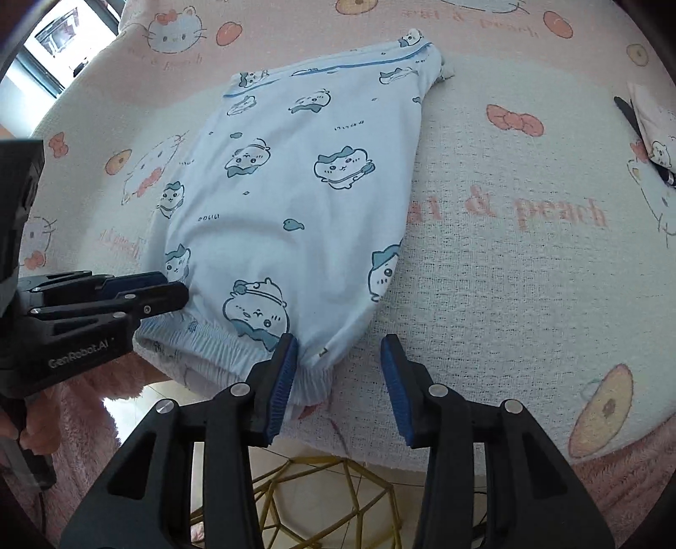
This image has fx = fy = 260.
Operator: Which has the lower depth value, point (x=418, y=347) or point (x=411, y=439)?
Robot: point (x=411, y=439)
Operator: Under 40 mm from the camera, point (x=519, y=410)? (yes/no)
Robot: no
Operator: Is it point (x=378, y=268) or point (x=208, y=392) that's closer to the camera?
Robot: point (x=378, y=268)
